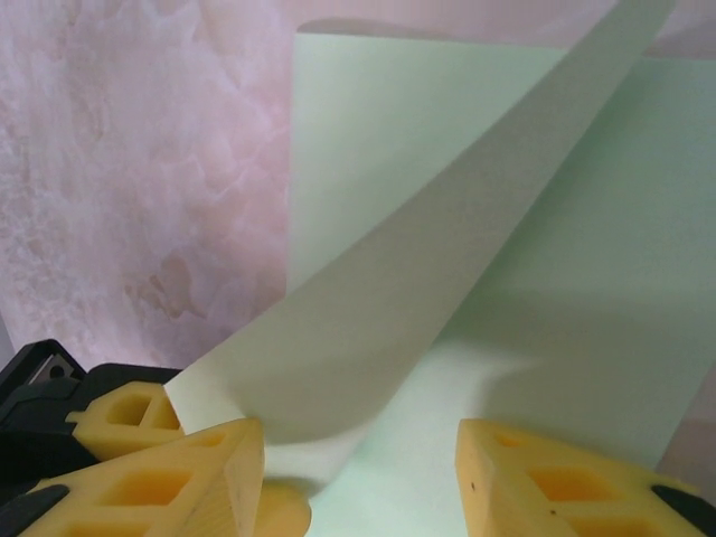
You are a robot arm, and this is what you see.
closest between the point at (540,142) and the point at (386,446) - The point at (540,142).
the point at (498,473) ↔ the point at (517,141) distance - 52 mm.
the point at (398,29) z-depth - 84 mm.
